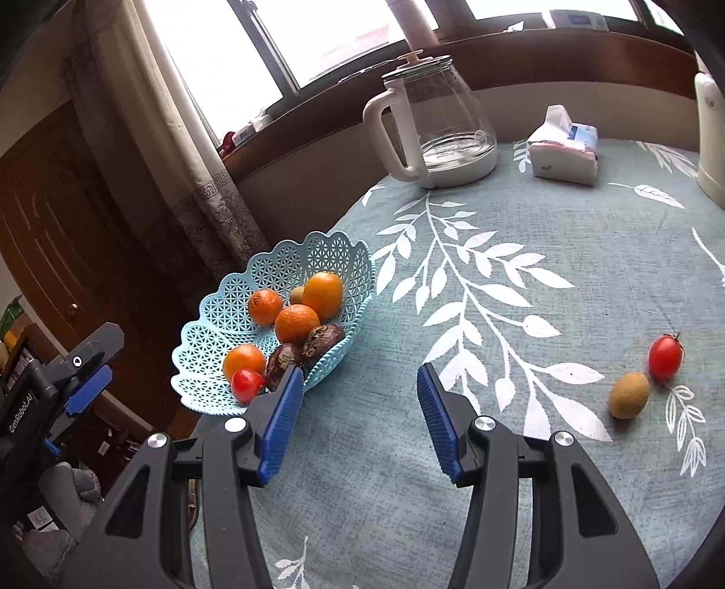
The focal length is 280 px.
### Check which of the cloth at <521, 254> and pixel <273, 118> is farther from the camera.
pixel <273, 118>

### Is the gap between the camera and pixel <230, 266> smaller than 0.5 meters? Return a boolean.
false

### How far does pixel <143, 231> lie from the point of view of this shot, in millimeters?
1088 millimeters

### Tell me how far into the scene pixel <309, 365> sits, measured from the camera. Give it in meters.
0.206 meters

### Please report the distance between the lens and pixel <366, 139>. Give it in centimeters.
60.1 centimeters

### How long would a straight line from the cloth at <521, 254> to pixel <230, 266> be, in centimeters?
107.0 centimeters

